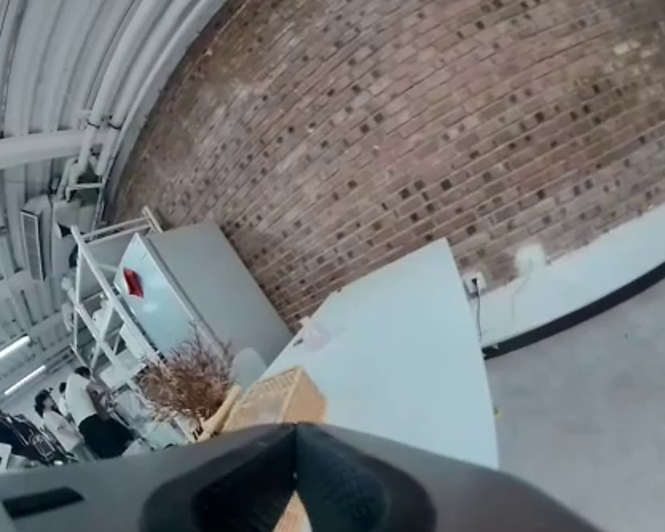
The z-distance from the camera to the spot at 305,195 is 126.5 cm.
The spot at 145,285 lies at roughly 99.4 cm from the camera.
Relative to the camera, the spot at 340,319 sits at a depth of 79.9 cm.
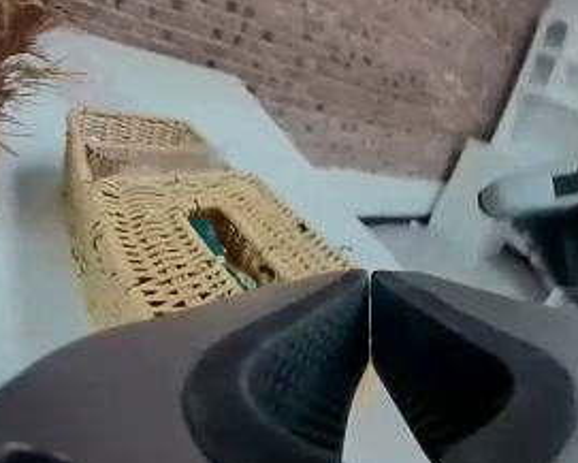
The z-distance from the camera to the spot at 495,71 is 185.9 cm.
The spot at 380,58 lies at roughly 141.3 cm from the camera.
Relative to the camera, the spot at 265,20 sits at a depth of 109.9 cm.
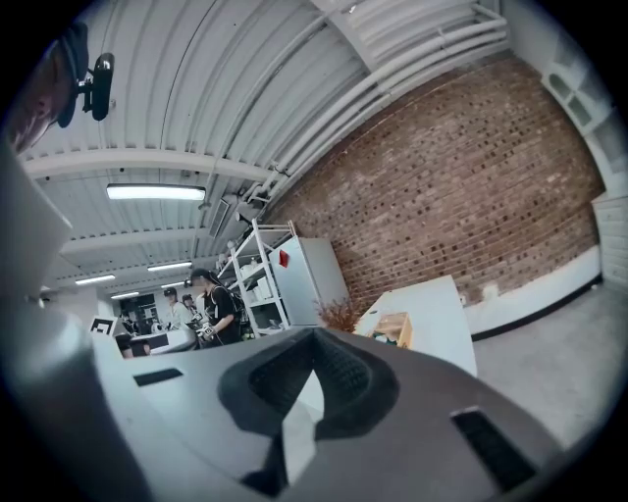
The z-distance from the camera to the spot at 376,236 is 147.0 cm.
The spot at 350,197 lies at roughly 160.2 cm from the camera.
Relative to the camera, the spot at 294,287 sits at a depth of 143.1 cm.
